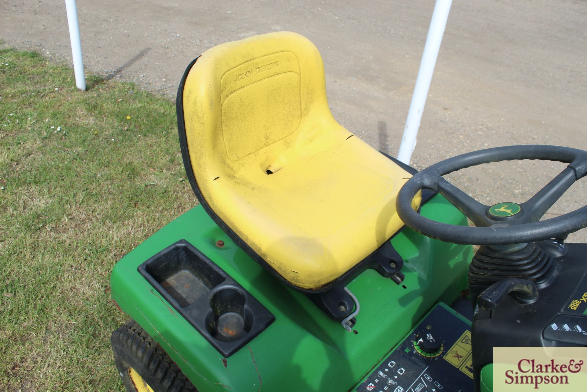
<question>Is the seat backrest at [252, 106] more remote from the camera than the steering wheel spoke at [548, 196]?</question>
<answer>yes</answer>
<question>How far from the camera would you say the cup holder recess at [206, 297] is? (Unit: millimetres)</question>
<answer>1311 mm</answer>
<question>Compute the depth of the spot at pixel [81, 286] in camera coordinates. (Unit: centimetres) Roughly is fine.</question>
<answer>182 cm</answer>
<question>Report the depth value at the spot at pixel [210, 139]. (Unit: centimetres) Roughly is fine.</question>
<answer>133 cm</answer>
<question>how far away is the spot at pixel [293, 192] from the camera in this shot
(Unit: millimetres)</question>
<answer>1421 mm</answer>
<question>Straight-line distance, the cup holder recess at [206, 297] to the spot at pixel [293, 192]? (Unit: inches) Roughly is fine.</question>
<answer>11 in</answer>
